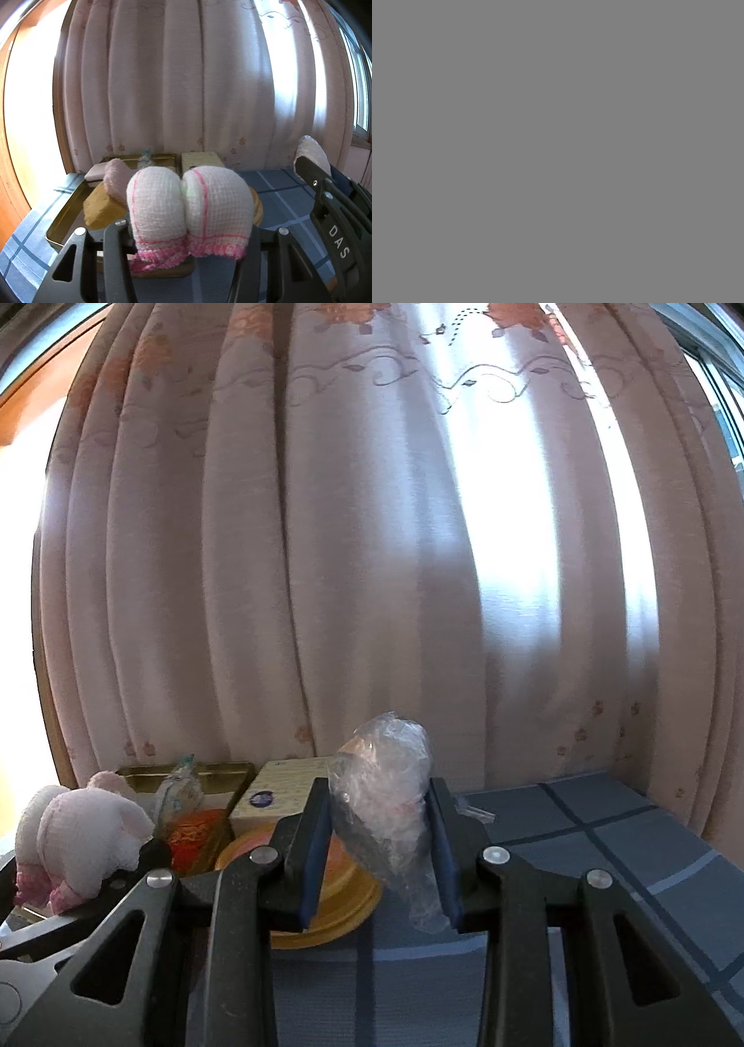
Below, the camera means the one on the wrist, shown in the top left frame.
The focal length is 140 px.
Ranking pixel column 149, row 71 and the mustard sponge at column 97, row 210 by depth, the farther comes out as pixel column 149, row 71.
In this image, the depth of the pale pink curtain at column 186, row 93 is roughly 295 millimetres.
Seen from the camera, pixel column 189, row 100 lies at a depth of 305 millimetres.
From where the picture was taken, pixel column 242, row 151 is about 358 millimetres away.
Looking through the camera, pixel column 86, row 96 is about 257 millimetres away.
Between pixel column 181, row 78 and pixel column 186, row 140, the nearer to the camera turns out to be pixel column 181, row 78.
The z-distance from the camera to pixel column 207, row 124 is 338 millimetres.
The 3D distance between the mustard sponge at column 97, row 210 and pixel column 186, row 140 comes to 260 millimetres.
